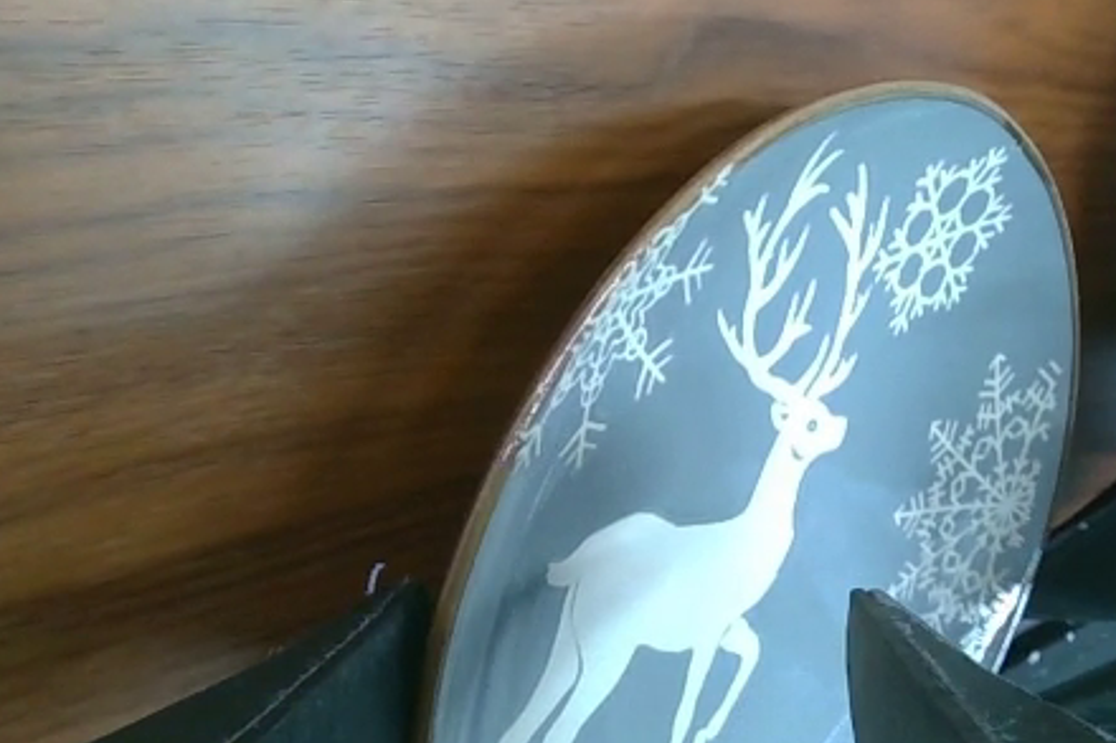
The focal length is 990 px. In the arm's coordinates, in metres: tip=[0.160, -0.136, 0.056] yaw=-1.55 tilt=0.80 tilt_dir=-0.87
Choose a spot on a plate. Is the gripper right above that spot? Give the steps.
Plate: pixel (754, 559)
Where the gripper would land: (565, 552)
Error right in the image ≈ 0.054 m
Error up in the image ≈ -0.024 m
Image right, in the arm's axes = (cos(yaw), sin(yaw)) = (cos(-1.55), sin(-1.55)) = (0.021, -1.000)
Image up, in the arm's axes = (-sin(yaw), cos(yaw)) = (1.000, 0.021)
Move = error right × image right + error up × image up = 0.054 × (0.021, -1.000) + (-0.024) × (1.000, 0.021) = (-0.023, -0.055) m
New position = tip + move = (0.160, -0.136) + (-0.023, -0.055) = (0.137, -0.191) m
Distance to move = √((-0.023)² + (-0.055)²) = 0.060 m
Lined up (within 0.02 m)? 0.060 ≥ 0.02, so no
